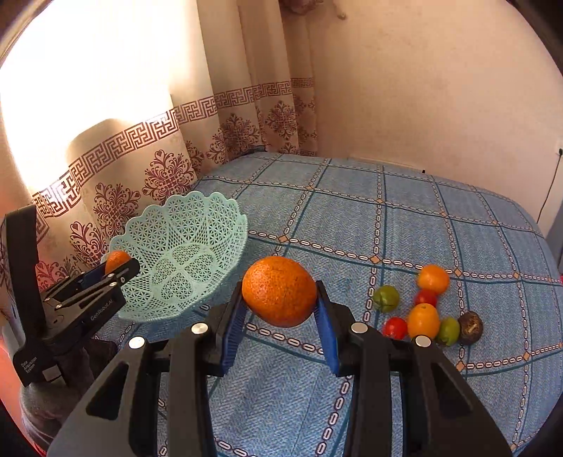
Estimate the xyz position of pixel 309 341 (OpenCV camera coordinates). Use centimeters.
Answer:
(2.9, 10.9, 19.4)

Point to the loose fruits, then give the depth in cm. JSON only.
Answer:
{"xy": [422, 309], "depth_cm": 16.2}

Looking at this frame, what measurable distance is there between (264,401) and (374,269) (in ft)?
0.635

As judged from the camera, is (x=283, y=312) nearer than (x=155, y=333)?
Yes

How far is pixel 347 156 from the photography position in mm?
1052

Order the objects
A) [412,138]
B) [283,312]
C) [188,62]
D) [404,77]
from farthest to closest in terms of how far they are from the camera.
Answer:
[412,138], [404,77], [188,62], [283,312]

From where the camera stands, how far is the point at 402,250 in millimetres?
257

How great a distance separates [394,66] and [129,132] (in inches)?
39.84

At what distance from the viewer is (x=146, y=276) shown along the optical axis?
10.55 inches

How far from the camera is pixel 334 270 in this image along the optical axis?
25.4cm

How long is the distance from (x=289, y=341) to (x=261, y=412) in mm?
79

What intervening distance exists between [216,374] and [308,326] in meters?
0.158

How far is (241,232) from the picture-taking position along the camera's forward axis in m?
0.261

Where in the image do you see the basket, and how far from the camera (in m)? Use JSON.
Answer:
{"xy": [182, 253], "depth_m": 0.294}

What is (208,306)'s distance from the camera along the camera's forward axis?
0.234 meters

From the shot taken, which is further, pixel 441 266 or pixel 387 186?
pixel 387 186

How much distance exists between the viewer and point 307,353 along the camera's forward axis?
0.609 ft

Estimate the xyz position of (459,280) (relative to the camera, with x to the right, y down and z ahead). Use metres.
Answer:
(0.236, 0.064, 0.207)

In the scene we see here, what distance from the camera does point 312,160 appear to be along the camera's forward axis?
48.9cm

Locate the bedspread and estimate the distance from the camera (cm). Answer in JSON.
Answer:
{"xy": [405, 218], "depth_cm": 30.1}
